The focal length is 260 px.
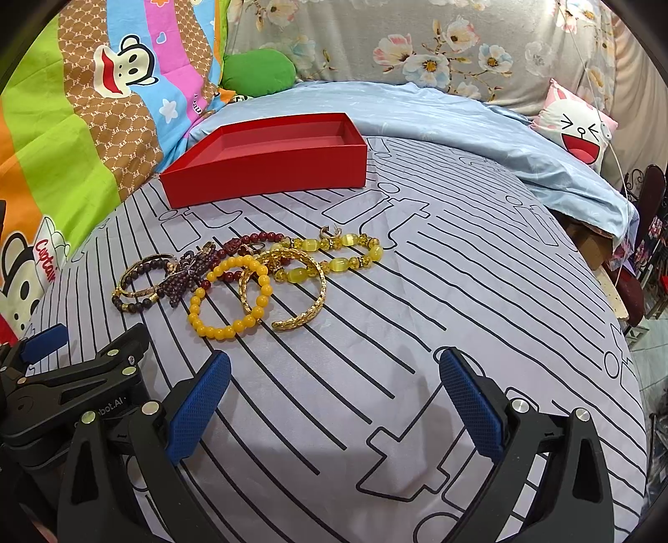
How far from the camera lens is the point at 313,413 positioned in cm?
11.9

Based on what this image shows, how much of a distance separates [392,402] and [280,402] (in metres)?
0.058

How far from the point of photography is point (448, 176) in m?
0.310

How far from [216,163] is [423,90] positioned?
1050 mm

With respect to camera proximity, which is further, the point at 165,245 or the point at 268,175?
the point at 268,175

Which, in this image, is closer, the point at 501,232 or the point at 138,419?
the point at 138,419

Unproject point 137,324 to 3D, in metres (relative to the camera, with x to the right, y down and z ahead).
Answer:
(-0.126, 0.028, 0.128)

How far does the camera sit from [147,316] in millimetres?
161

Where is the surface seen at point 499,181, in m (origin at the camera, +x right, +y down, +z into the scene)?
(0.251, -0.152, 0.317)

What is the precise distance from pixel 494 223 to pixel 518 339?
0.470 ft

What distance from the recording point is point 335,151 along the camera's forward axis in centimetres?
24.0

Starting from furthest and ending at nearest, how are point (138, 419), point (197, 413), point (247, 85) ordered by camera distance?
point (247, 85) → point (197, 413) → point (138, 419)

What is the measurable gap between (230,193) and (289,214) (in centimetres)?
8.4

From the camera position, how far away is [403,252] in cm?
20.0

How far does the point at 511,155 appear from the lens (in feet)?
1.300

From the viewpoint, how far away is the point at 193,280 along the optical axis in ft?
0.578

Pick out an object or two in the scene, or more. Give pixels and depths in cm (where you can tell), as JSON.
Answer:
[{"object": "light blue sheet", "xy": [459, 125], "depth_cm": 46.2}, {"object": "pale yellow bead bracelet", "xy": [335, 263]}, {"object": "white cartoon cushion", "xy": [580, 125]}]

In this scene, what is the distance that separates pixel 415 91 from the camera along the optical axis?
855mm
